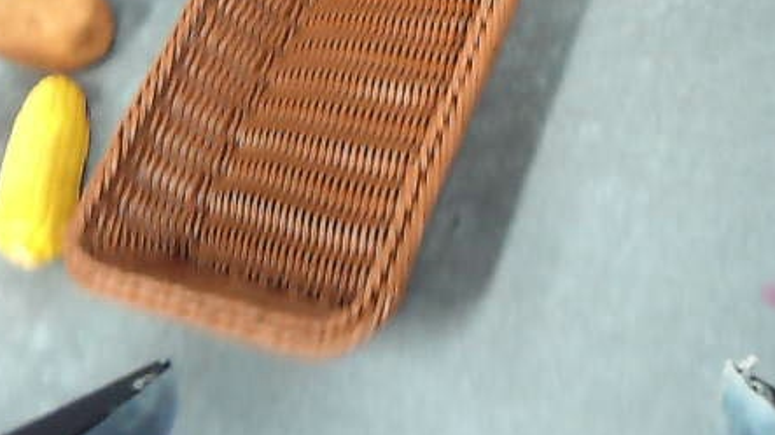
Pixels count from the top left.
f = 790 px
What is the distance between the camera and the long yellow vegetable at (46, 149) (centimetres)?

47.9cm.

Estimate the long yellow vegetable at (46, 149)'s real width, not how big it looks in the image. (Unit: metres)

0.047m.

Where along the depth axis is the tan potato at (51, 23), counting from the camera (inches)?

20.2in.

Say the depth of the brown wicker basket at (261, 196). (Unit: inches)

17.7in.

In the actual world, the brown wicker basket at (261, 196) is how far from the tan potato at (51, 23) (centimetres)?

20.0cm.

